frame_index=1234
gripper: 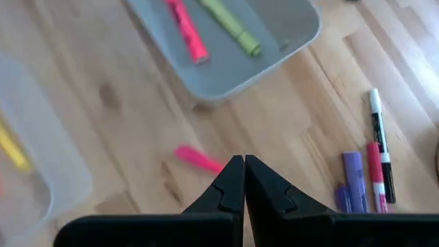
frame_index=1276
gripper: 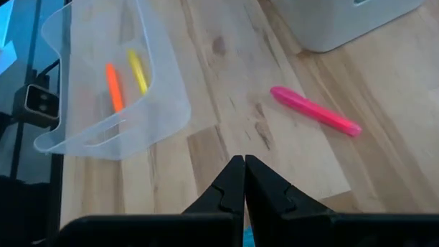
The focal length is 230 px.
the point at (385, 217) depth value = 3.4 cm
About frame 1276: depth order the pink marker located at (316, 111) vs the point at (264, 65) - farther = the point at (264, 65)
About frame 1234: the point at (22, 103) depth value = 25.9 cm
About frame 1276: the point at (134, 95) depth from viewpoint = 31.1 cm
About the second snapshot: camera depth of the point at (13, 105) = 32.3 cm
